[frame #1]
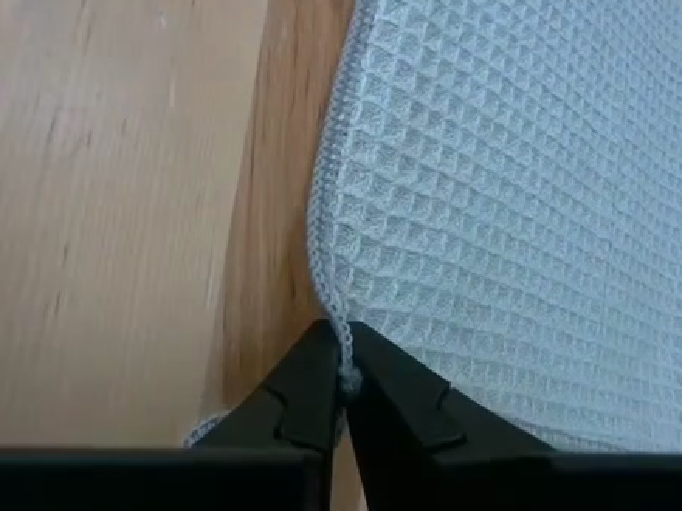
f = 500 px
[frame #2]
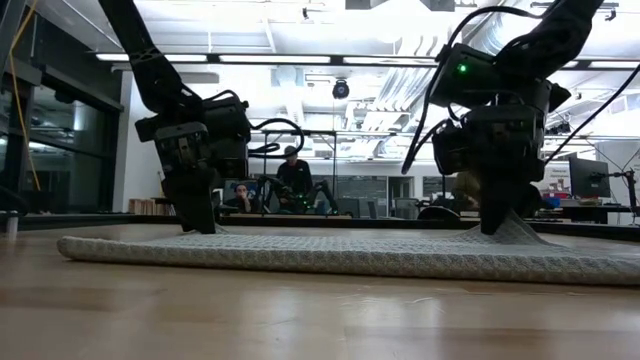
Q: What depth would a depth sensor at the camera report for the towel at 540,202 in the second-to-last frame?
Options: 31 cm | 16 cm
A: 16 cm
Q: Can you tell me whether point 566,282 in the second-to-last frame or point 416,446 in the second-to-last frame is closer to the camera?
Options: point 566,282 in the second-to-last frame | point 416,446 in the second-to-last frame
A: point 416,446 in the second-to-last frame
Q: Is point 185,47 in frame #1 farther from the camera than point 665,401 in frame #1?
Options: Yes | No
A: No
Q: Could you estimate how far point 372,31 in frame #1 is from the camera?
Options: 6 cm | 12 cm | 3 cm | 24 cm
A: 12 cm
